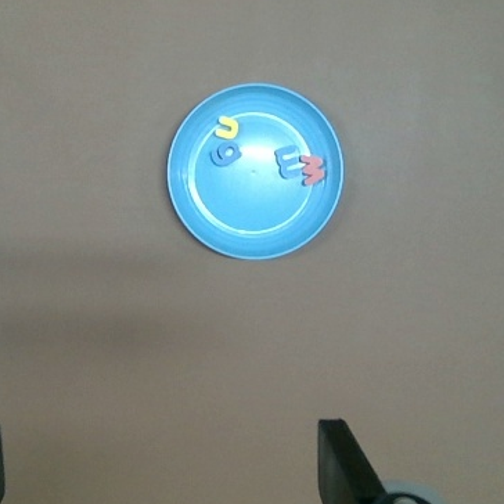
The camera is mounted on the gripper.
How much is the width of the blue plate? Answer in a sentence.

I'd say 197 millimeters.

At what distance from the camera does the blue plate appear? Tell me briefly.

Close to 623 millimeters.

